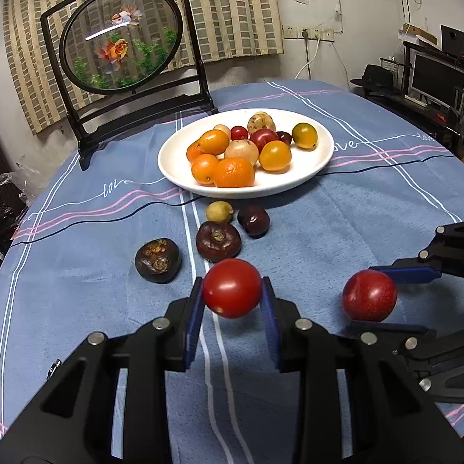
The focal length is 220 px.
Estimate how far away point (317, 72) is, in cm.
98.1
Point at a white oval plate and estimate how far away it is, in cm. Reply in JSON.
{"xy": [182, 137], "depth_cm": 34.8}
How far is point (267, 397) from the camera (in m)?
0.11
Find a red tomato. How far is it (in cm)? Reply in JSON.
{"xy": [232, 284], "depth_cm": 10.3}
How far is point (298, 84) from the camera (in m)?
0.55
